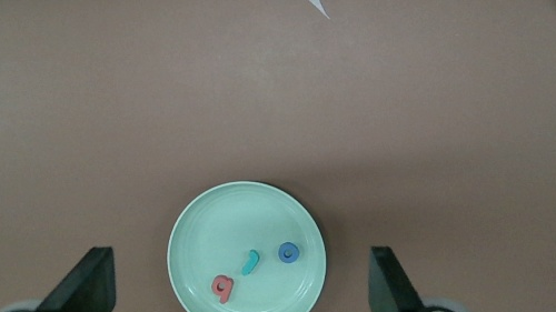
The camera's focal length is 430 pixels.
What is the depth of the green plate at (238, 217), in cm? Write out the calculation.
Actual size ≈ 19.6 cm
Opposite edges: (168, 261), (325, 261)
Size in the image = 325 - 168 = 157 px
Depth = focal length * actual size / size in the image = 430 * 19.6 / 157 = 53.7 cm
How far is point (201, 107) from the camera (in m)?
0.561
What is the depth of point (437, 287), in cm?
53.4
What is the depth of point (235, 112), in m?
0.558
